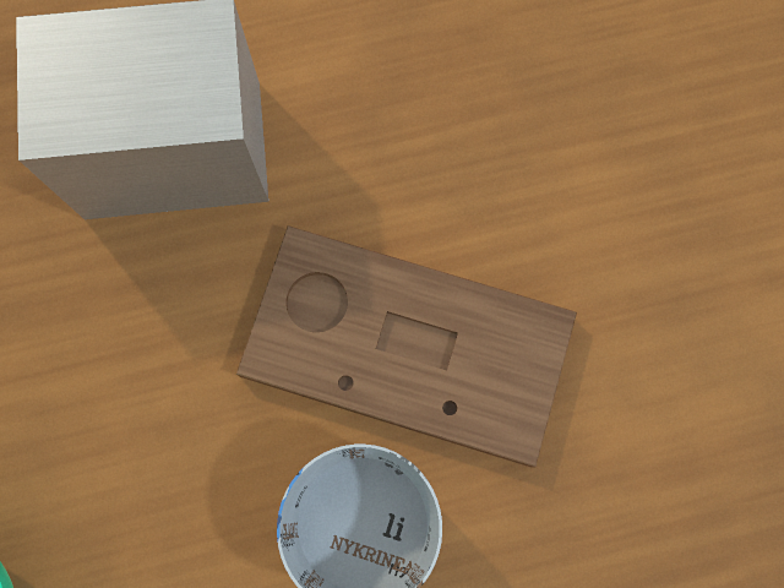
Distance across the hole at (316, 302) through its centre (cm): 2.5
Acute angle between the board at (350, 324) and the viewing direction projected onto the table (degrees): 75
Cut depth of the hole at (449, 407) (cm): 0.6
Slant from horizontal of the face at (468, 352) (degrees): 0
